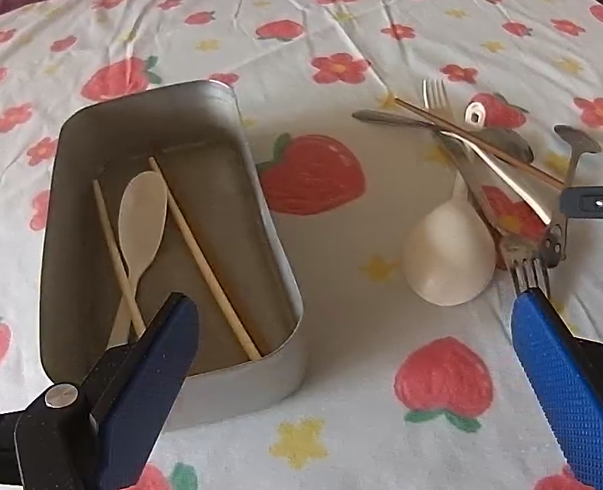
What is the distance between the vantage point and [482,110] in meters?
0.34

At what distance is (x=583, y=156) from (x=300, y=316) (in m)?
0.27

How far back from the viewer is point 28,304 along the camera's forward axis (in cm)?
26.7

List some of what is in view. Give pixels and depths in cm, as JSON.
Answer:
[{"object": "white cloth", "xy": [357, 419], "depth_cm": 22.1}]

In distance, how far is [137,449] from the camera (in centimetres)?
8.5

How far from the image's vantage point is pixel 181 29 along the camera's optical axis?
1.560 ft

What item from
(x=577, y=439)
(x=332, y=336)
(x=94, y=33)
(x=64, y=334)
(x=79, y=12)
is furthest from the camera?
(x=79, y=12)

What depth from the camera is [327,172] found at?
326mm

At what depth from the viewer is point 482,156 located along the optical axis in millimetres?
316

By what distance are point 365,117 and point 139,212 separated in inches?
7.29

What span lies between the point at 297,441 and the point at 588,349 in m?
0.16

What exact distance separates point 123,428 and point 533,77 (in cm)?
44.5

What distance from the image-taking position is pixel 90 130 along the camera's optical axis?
305 millimetres

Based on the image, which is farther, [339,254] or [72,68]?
[72,68]

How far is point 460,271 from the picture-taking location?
251 millimetres

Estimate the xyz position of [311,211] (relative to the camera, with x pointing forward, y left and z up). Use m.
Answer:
(0.305, -0.007, 0.021)

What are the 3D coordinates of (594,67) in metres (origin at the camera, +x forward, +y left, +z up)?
(0.405, -0.304, 0.177)

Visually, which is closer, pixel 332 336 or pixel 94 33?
pixel 332 336
